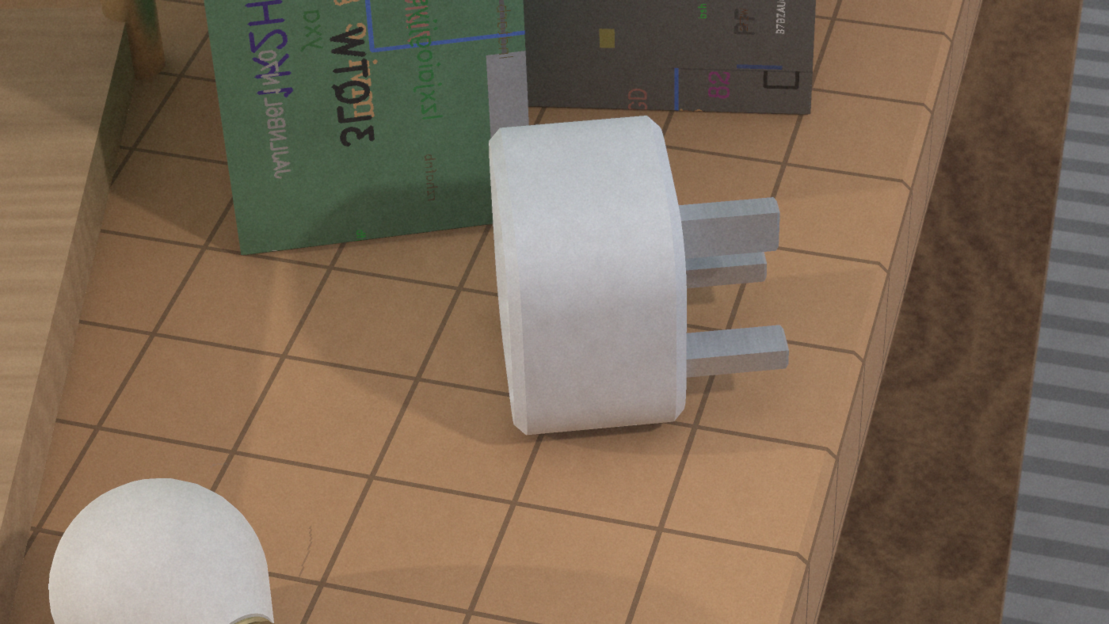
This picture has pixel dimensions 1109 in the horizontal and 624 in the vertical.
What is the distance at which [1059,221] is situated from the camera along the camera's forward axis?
1.757m

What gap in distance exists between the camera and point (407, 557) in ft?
1.300

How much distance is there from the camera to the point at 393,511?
1.325 ft

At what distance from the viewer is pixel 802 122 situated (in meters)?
0.478

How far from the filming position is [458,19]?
1.399 ft

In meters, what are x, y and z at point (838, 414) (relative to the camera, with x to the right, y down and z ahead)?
(0.047, 0.017, 0.418)

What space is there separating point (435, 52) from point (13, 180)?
0.266 feet

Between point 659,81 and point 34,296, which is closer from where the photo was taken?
point 34,296

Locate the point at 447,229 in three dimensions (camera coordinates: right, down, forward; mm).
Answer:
(-19, -15, 456)

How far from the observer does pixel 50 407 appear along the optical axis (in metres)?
0.418

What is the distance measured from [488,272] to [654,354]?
0.195 ft

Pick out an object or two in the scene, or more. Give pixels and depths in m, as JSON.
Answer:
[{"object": "plug", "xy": [614, 275], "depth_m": 0.388}]

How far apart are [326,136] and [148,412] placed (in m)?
0.057

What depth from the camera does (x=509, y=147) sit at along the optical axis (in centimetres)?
40.2

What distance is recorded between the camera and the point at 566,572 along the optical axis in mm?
393

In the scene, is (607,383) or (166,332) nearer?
(607,383)

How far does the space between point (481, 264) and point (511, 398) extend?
1.69 inches

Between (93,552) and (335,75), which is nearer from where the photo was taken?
(93,552)
